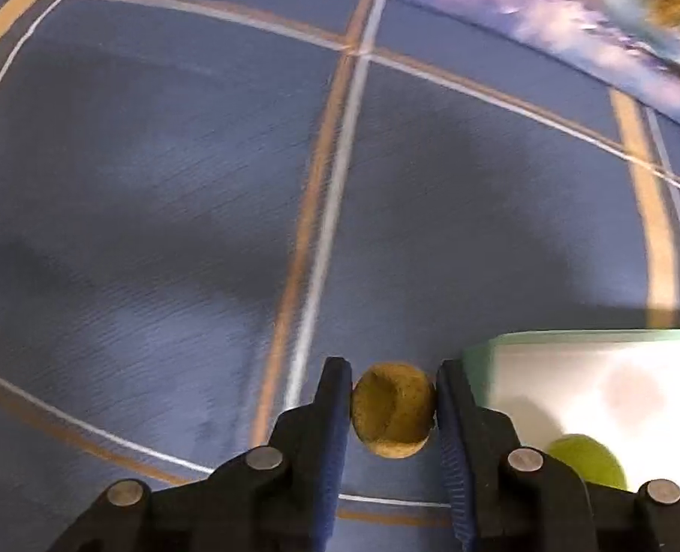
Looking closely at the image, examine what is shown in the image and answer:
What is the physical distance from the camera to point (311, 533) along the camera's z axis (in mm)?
65

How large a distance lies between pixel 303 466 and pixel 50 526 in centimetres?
14.1

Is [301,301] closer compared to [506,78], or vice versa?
[301,301]

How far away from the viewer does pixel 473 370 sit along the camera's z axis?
0.178 metres

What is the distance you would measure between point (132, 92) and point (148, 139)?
31mm

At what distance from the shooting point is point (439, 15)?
0.264 meters

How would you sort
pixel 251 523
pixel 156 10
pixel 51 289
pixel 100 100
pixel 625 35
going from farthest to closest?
pixel 625 35
pixel 156 10
pixel 100 100
pixel 51 289
pixel 251 523

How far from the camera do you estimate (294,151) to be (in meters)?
0.205

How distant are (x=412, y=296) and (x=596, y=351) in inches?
3.95

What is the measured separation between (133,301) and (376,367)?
107 millimetres

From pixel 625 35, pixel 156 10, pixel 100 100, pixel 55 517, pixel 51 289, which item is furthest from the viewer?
pixel 625 35

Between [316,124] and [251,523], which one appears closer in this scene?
[251,523]

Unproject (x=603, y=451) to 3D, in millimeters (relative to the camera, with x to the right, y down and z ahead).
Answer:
(106, 75, 158)

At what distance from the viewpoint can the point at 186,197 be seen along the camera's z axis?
18.8 cm

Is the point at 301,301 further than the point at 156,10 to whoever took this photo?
No

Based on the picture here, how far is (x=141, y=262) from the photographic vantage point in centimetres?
17.6

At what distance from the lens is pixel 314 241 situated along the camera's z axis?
0.194 meters

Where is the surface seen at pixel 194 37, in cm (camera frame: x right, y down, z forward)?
(-8.1, -12.6, 21.5)

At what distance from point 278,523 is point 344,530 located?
113 millimetres

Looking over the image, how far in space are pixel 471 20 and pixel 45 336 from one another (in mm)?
305

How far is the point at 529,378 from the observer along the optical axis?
0.194 m

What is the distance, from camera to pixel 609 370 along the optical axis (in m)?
0.204

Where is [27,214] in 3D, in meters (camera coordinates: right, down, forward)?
(-0.140, -0.024, 0.169)
